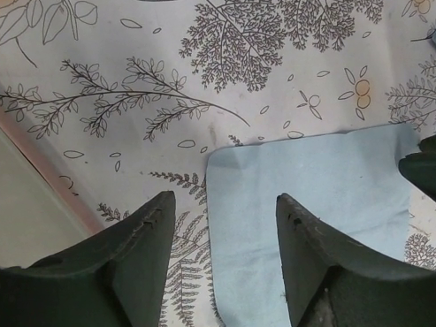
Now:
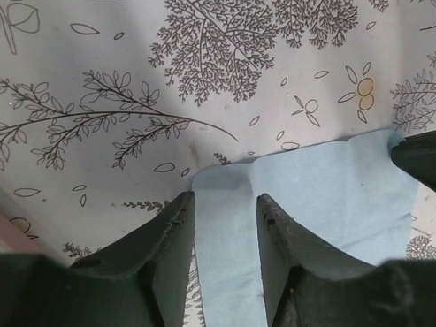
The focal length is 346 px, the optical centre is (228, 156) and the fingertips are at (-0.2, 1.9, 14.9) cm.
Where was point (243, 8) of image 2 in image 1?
[257, 14]
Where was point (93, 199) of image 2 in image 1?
[125, 166]
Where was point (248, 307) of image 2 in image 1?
[254, 284]
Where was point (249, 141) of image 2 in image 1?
[260, 127]
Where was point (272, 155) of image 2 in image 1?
[279, 141]
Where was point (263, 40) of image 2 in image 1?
[274, 41]
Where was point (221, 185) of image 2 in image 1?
[233, 164]
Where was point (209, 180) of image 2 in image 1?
[223, 159]
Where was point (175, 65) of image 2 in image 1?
[200, 57]
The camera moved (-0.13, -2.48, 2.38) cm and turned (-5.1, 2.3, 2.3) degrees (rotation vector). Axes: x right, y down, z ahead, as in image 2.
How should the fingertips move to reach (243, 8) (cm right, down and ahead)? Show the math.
Match in image 1: (257, 14)
Lens distortion: small
With the camera's turn undone = (257, 14) rotated by (5.1, -2.3, -2.3) degrees = (237, -24)
Parallax in y = -24 - 8 = -32 px
Pixels from centre = -24 - 156 = -180 px
Depth = (focal length * move down - pixels from centre * move ahead) / parallax = (346 * (-2.48) - (-180) * 2.38) / (-32) = (-858.08 - (-428.4)) / (-32) = -429.68 / (-32) = 13.4 cm
Right of the camera = (x - centre x) * depth / focal length = (243 - 228) * 13.4 / 346 = 0.6 cm
Down from the camera = (y - centre y) * depth / focal length = (8 - 156) * 13.4 / 346 = -5.7 cm
From the fingertips = (right, down, depth) - fingertips = (0.6, -5.7, 13.4) - (-0.2, 1.9, 14.9) = (0.8, -7.6, -1.5) cm
Would closing now pinch that exact spot? no
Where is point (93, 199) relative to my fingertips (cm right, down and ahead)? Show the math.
Match in image 1: (125, 166)
Lens distortion: small
With the camera's turn undone = (125, 166) rotated by (5.1, -2.3, -2.3) degrees = (109, 140)
Parallax in y = 140 - 199 = -59 px
Pixels from centre = 140 - 156 = -16 px
Depth = (focal length * move down - pixels from centre * move ahead) / parallax = (346 * (-2.48) - (-16) * 2.38) / (-59) = (-858.08 - (-38.08)) / (-59) = -820 / (-59) = 13.9 cm
Right of the camera = (x - centre x) * depth / focal length = (93 - 228) * 13.9 / 346 = -5.4 cm
Down from the camera = (y - centre y) * depth / focal length = (199 - 156) * 13.9 / 346 = 1.7 cm
From the fingertips = (right, down, depth) - fingertips = (-5.4, 1.7, 13.9) - (-0.2, 1.9, 14.9) = (-5.2, -0.2, -1.0) cm
Would closing now pinch that exact spot? no
